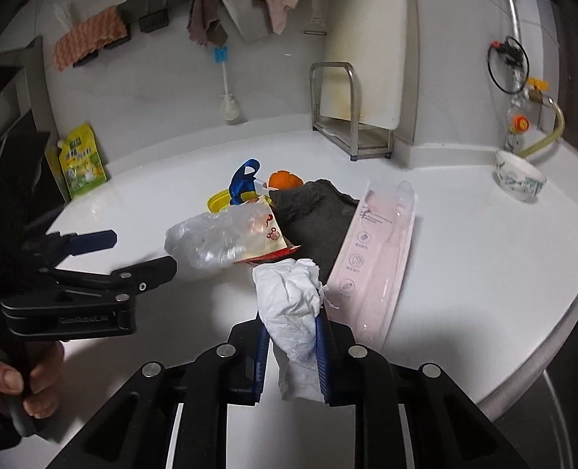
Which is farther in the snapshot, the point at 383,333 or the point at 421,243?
the point at 421,243

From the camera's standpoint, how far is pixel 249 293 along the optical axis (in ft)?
0.637

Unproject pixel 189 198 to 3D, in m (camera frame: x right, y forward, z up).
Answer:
(-0.145, 0.333, 0.054)

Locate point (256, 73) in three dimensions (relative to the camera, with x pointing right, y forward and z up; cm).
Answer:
(-7.1, 44.8, 35.9)

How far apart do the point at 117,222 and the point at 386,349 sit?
15.33 inches

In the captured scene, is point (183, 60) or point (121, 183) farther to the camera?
point (121, 183)

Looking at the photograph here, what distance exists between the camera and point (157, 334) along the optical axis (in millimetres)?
164

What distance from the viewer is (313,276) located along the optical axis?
0.115 m

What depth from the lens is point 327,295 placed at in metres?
0.169

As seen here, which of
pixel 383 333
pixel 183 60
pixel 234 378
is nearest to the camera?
pixel 234 378

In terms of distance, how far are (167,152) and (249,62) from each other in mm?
282

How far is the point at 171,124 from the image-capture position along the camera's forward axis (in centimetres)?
47.6

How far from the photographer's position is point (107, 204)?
0.371 metres

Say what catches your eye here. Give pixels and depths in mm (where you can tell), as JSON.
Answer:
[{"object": "dark cloth", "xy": [313, 214], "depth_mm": 242}, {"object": "white counter", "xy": [466, 265], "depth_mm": 194}, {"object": "pink flat package", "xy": [376, 257], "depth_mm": 181}, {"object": "red snack wrapper", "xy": [270, 238], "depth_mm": 174}, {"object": "crumpled white tissue", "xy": [289, 296], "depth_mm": 105}, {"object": "clear plastic bag", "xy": [211, 239]}]

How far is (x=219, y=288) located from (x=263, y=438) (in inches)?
5.05

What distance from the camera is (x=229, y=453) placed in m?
0.096

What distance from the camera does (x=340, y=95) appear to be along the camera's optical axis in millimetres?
383

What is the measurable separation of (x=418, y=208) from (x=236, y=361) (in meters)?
0.280
